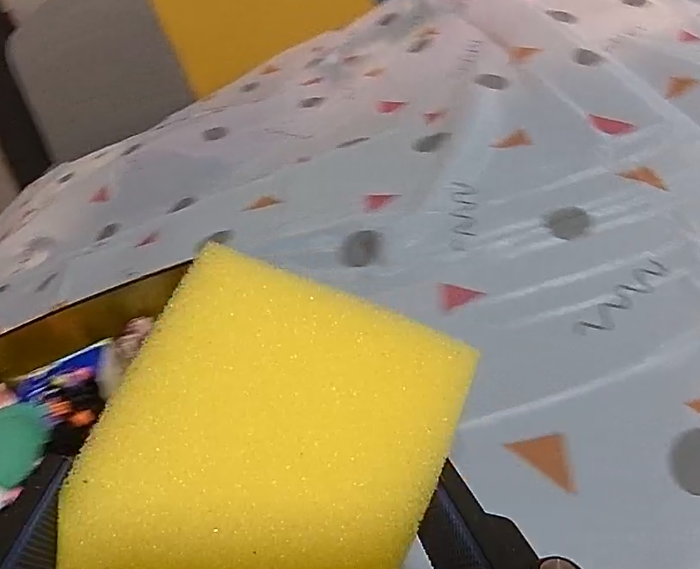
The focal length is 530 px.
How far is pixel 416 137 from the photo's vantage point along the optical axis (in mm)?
453

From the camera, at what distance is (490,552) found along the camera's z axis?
81 mm

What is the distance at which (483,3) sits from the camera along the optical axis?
55.8 centimetres

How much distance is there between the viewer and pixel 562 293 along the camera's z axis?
0.874 feet

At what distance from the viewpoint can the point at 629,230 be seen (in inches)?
11.14

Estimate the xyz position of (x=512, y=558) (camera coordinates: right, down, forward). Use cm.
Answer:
(2.9, 4.5, 7.9)

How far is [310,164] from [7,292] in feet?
1.242

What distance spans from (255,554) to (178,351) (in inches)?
1.79

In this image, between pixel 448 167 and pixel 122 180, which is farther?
pixel 122 180

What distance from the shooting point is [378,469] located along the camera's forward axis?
95 millimetres

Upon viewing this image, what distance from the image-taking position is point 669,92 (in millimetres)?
362

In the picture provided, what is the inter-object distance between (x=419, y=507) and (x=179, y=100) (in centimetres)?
100.7

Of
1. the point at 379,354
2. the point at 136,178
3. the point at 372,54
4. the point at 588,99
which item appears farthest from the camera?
the point at 372,54

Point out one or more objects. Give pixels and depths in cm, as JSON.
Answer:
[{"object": "large yellow sponge", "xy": [264, 476], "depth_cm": 9.2}, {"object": "tablecloth", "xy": [637, 276], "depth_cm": 25.7}]

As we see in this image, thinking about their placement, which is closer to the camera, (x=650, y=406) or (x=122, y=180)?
(x=650, y=406)

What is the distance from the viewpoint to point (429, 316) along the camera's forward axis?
0.281 meters

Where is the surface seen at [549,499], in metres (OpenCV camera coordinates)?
(0.081, 0.080, 0.186)

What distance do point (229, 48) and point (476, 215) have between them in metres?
0.751
